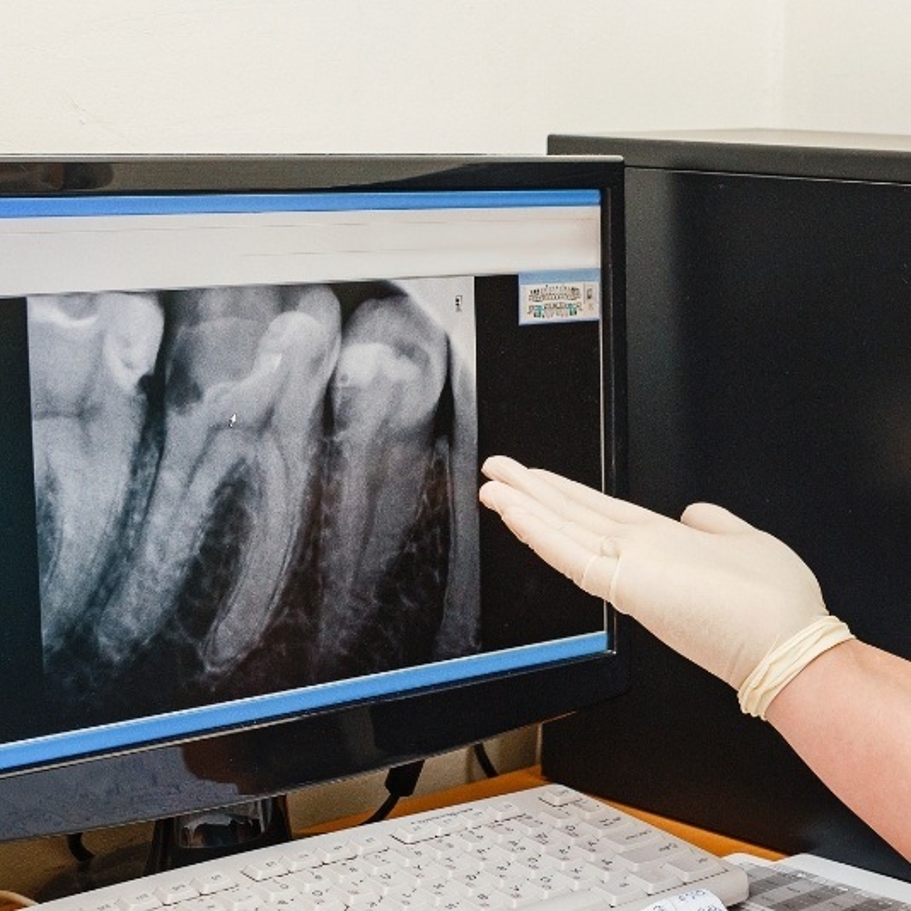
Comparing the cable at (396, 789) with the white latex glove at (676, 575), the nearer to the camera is the white latex glove.
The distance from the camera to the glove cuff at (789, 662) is 113.4 centimetres.
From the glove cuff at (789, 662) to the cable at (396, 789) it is 37.2 centimetres.
